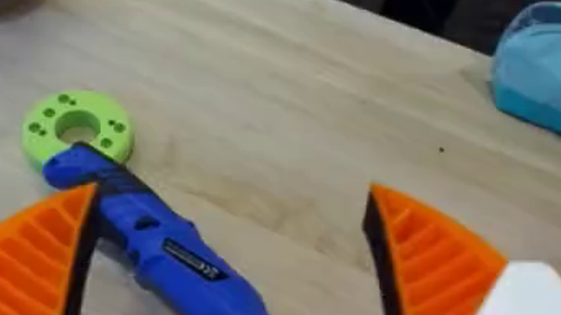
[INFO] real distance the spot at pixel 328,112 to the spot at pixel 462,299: 45.0 cm
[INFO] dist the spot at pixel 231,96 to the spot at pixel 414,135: 18.0 cm
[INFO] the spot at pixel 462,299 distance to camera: 13.7 cm
